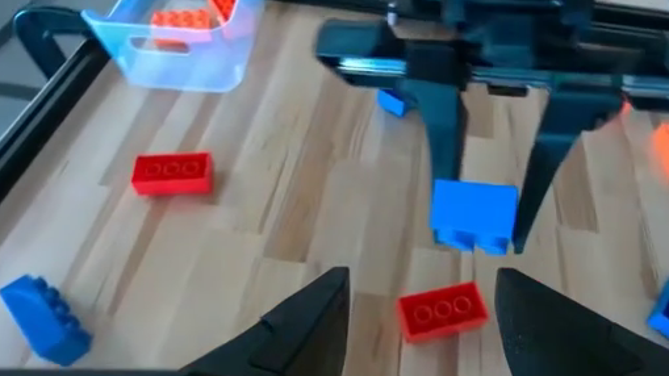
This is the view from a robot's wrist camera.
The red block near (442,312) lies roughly 231mm from the fingertips.
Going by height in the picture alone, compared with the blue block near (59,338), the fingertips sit higher.
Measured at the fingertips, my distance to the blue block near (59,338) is 296mm.
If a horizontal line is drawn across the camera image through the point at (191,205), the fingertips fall below it.
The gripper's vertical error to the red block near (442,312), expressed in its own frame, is 128mm down.
